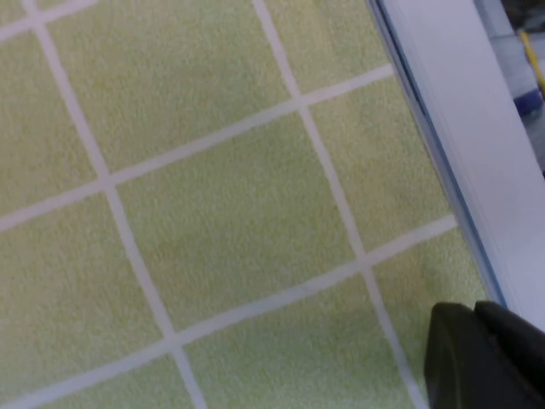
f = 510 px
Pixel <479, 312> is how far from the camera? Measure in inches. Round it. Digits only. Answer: 4
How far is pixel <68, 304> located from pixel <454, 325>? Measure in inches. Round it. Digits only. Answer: 4
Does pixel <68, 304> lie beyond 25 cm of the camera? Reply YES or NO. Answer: NO
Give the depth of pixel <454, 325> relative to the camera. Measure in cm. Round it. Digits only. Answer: 10
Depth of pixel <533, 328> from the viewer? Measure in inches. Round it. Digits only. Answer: 4
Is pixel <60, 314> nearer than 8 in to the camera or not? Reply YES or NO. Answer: YES
